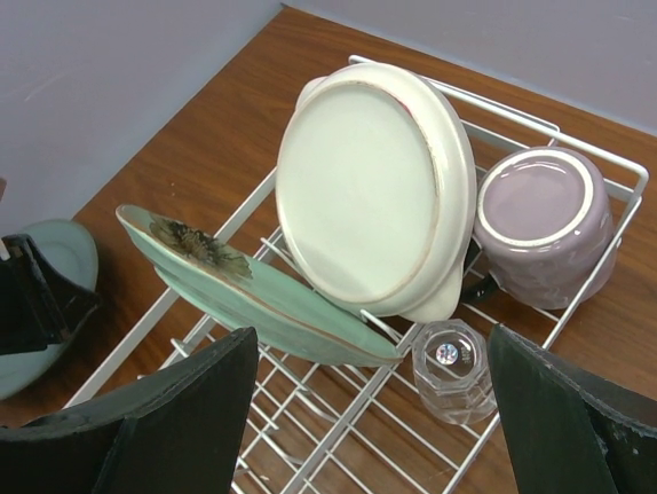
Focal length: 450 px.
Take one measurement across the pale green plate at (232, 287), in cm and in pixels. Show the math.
Actual size ≈ 14.8 cm
Edge pixels: (132, 239), (386, 364)
Apparent size = √((386 - 132)² + (364 - 239)²) = 283 px
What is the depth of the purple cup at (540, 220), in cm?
28.5
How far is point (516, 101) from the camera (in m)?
0.487
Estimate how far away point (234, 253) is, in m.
0.370
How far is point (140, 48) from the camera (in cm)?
59.0
